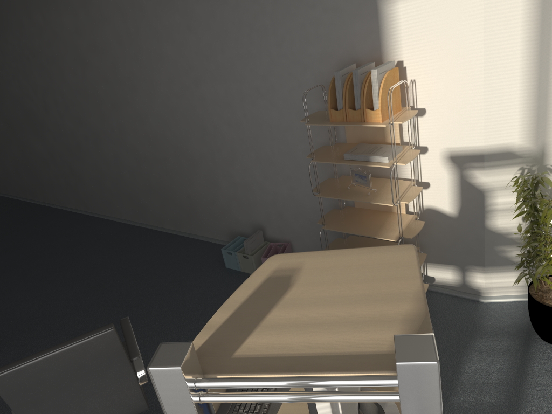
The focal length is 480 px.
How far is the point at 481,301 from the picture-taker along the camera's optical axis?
3.27 m

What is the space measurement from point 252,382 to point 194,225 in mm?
4069

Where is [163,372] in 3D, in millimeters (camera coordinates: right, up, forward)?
(-216, -319, 920)

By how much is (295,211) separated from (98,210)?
3120mm

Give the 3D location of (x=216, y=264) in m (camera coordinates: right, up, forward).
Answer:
(-0.54, -0.53, 4.40)

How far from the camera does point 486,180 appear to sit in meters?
2.91

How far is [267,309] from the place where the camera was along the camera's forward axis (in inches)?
46.0

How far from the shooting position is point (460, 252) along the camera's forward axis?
3.23m

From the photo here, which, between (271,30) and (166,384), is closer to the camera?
(166,384)

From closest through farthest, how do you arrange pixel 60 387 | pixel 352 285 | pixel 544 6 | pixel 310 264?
pixel 352 285, pixel 310 264, pixel 60 387, pixel 544 6

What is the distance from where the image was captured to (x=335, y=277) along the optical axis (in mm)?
1241

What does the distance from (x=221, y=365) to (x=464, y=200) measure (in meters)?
2.45

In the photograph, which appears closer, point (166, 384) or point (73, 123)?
point (166, 384)

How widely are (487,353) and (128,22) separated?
3796mm

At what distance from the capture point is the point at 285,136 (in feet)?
12.1

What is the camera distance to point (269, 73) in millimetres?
3512

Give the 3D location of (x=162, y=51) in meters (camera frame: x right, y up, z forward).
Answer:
(-0.97, 1.33, 4.07)

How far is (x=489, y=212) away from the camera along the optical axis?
9.84ft

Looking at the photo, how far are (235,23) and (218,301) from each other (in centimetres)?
214

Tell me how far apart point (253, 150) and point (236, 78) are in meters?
0.59

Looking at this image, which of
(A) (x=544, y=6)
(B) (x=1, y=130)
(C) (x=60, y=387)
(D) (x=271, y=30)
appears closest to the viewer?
(C) (x=60, y=387)

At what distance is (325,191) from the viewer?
3.24 meters

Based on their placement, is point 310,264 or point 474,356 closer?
point 310,264
